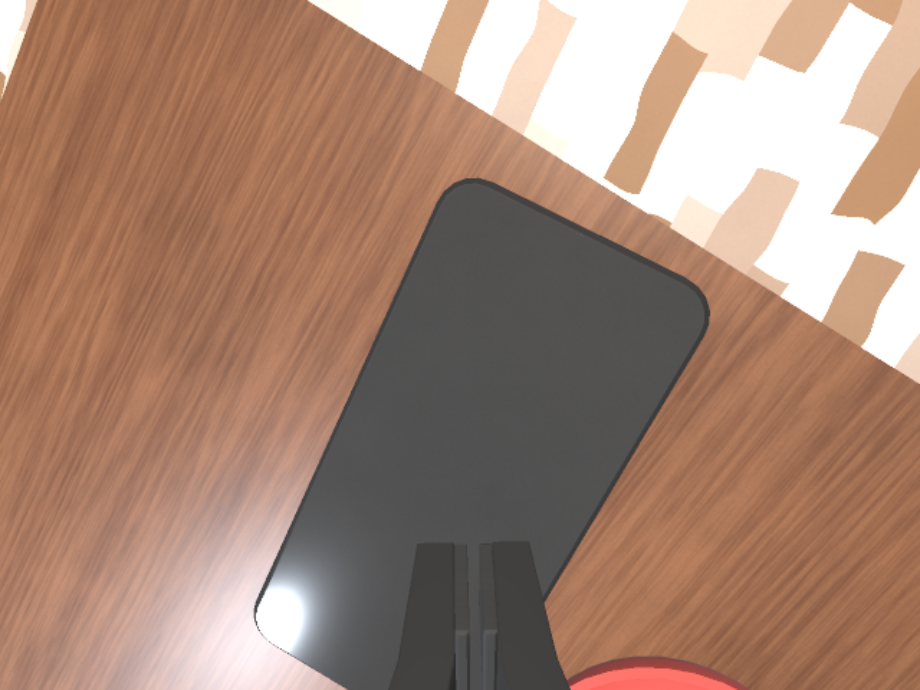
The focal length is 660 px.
Input: Question for the scene: gripper goes 20 millimetres ahead in its facing direction — is the phone still beyond it? (Y/N)
Output: Y.
Input: depth of the spot at pixel (71, 88)
Output: It's about 196 millimetres away.
Input: What is the separation between the fingertips and the spot at pixel (889, 638)?
Output: Close to 129 millimetres.
Input: In which direction and by how much should the end effector translate sideways to align with the phone?
Output: I'd say 3 millimetres to the right.
